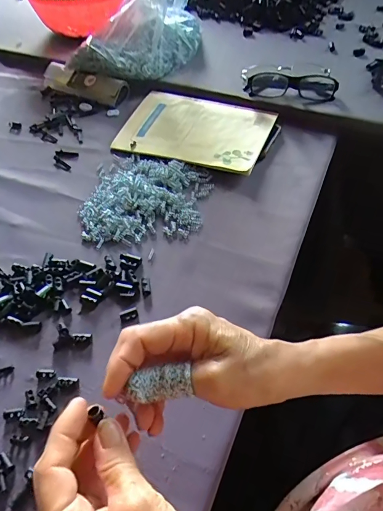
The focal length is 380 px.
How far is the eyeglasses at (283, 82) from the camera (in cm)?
56.1
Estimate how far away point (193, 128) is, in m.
0.54
